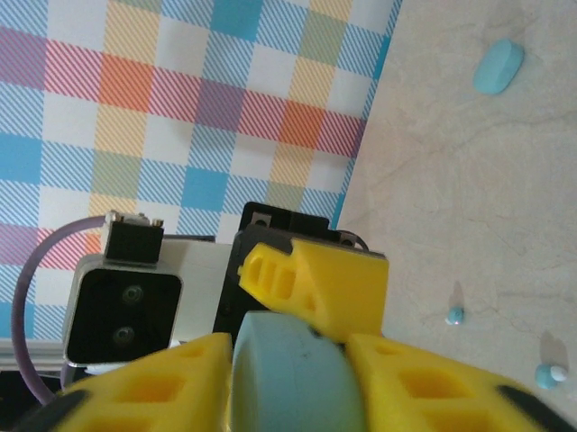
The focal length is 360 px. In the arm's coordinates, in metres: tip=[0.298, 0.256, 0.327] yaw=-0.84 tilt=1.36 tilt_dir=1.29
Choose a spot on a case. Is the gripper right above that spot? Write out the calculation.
Case: at (499, 67)
Spot straight below the gripper: (289, 350)
Gap right in the image ≈ -0.064 m, after correcting for the viewing angle (in raw pixels, the point is right of the landing spot)
Gap up in the image ≈ 0.331 m
Image right, in the arm's axes = (cos(yaw), sin(yaw)) = (cos(-0.84), sin(-0.84)) = (0.667, -0.745)
Image up, in the arm's axes = (-sin(yaw), cos(yaw)) = (0.745, 0.667)
Move = gap right × image right + gap up × image up = -0.064 × (0.667, -0.745) + 0.331 × (0.745, 0.667) = (0.204, 0.268) m
Goal = tip + move = (0.298, 0.256) + (0.204, 0.268) = (0.502, 0.524) m
Distance to move = √(0.204² + 0.268²) = 0.337 m
Lined up (within 0.02 m)? 0.337 ≥ 0.02, so no
